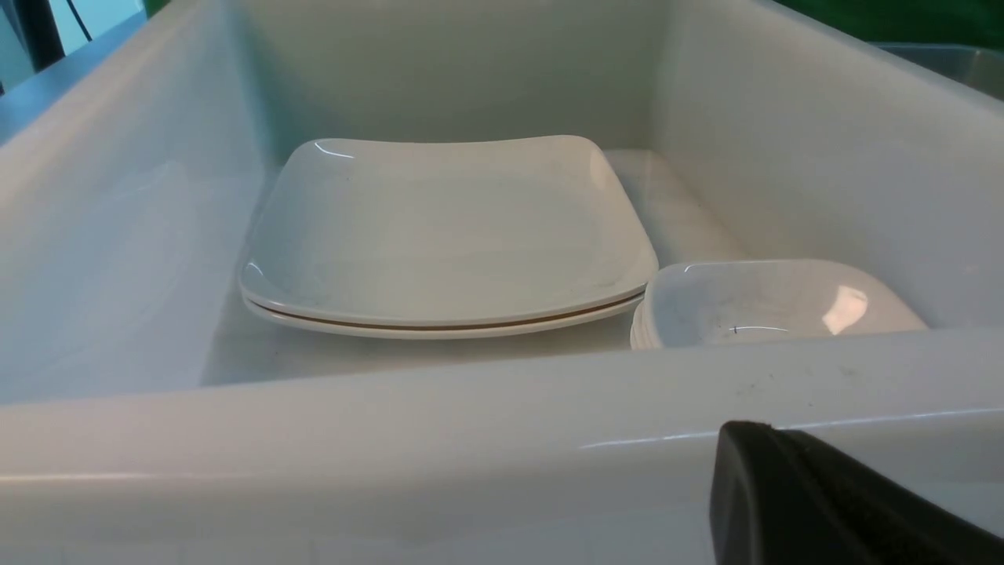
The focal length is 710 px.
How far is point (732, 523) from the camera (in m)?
0.10
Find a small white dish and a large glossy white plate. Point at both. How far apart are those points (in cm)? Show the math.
Small white dish: pixel (793, 299), depth ≈ 36.3 cm
Large glossy white plate: pixel (416, 234), depth ≈ 47.2 cm
Gap across the image ≈ 21.0 cm
Depth gap = 47.2 - 36.3 = 10.9 cm
Total distance = √(gap across the image² + depth gap²) = √(21.0² + 10.9²) = 23.7 cm
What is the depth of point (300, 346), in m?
0.38
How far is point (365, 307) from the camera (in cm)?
39.8
